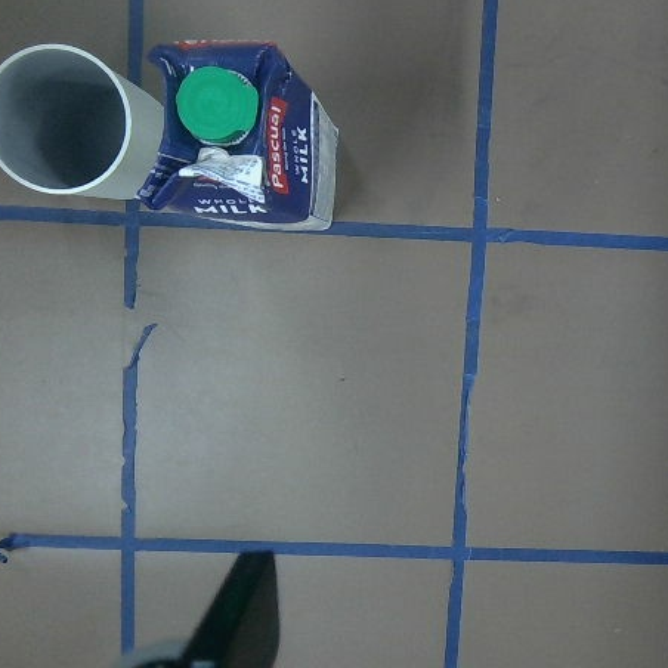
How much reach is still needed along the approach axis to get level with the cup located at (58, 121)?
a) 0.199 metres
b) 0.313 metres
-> b
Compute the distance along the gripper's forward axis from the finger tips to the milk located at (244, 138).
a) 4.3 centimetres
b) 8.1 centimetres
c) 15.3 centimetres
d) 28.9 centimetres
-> c
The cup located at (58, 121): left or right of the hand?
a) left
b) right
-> a
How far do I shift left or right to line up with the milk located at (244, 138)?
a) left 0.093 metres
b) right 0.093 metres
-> a
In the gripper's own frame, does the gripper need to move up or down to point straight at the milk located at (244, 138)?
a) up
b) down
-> a
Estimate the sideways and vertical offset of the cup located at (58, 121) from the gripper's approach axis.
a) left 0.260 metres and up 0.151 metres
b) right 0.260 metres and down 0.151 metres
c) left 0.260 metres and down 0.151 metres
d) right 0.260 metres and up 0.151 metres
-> a
